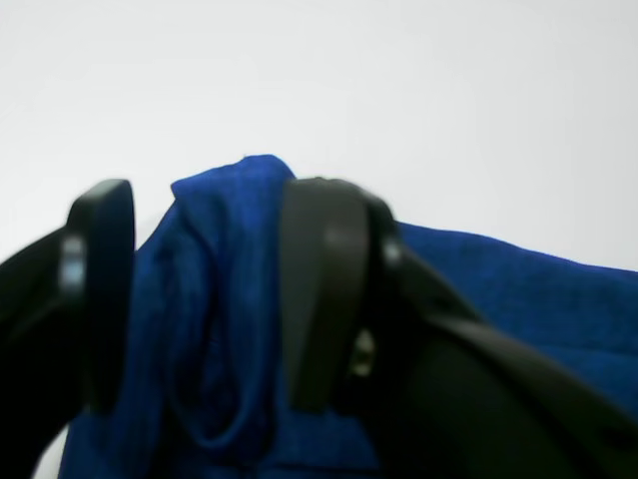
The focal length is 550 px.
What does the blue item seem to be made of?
Woven fabric
What's the spatial distance between the spot at (218, 370) and the spot at (379, 39), in centimeters? Digits only.
15.1
Distance of the spot at (218, 370) from the lens, in centimeters? Digits only.
15.0
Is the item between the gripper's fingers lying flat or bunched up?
Bunched up
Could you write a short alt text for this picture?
Two dark gripper fingers close in on a raised fold of blue cloth against a plain white background.
